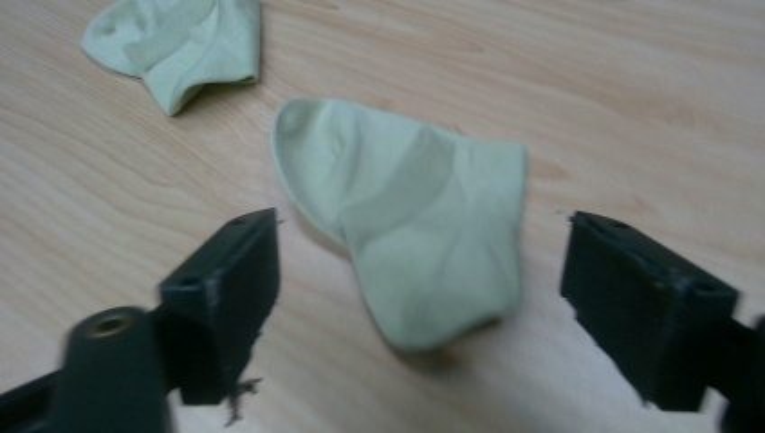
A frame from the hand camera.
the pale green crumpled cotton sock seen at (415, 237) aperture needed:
9 centimetres
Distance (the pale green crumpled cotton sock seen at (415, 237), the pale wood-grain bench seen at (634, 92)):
14 centimetres
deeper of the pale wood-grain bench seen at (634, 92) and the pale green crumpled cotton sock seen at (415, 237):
The pale wood-grain bench
